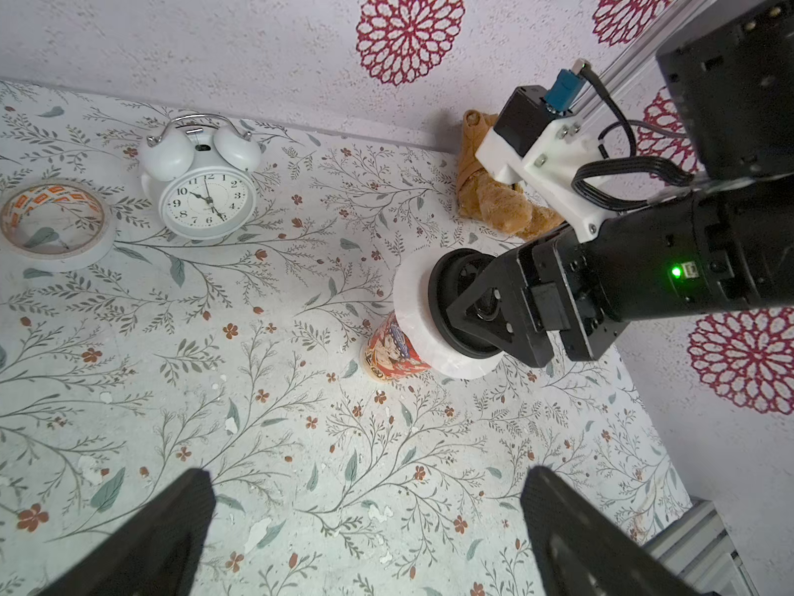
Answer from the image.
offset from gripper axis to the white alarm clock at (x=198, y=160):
left: 16.8 centimeters, up: 5.2 centimeters
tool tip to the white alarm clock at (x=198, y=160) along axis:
27.7 centimeters
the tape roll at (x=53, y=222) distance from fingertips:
44.4 centimeters
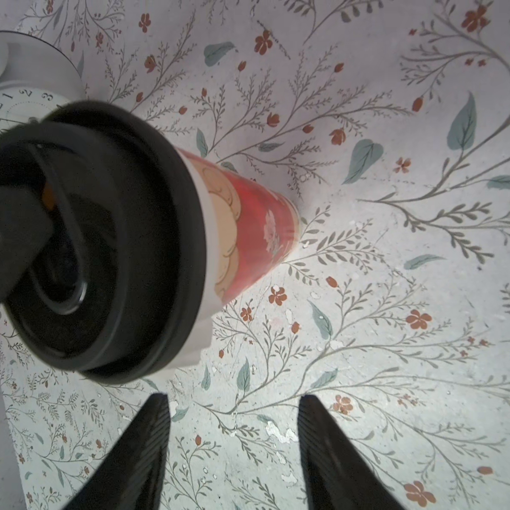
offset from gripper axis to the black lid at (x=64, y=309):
left: 5.1 centimeters, up: 3.5 centimeters
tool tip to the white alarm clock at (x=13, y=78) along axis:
22.0 centimeters
